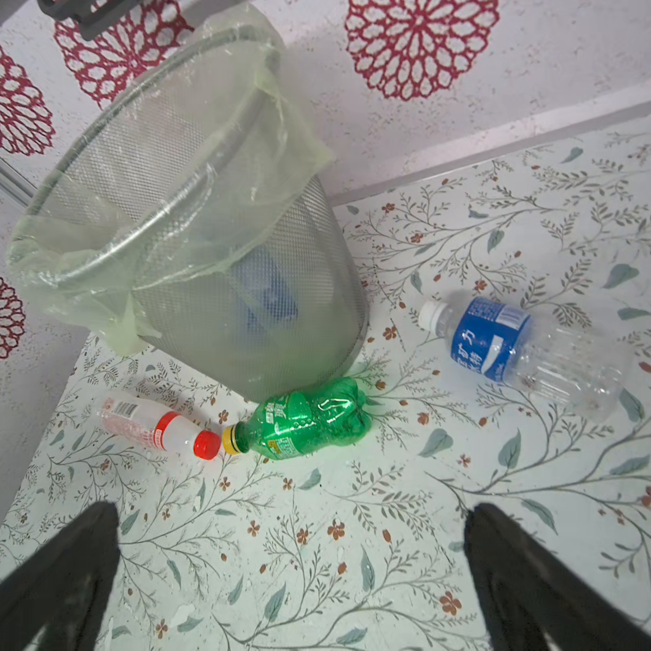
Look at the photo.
(1) If the yellow cap at x=231, y=430 were nudged slightly to the right in the image, would the gap between it and the white-capped bottle at x=553, y=360 in the photo shrink?
Solution: yes
(2) Measuring each object's horizontal distance from the right edge of the image, which is closer, the white-capped bottle at x=553, y=360 or the green bottle at x=300, y=421?
Solution: the white-capped bottle
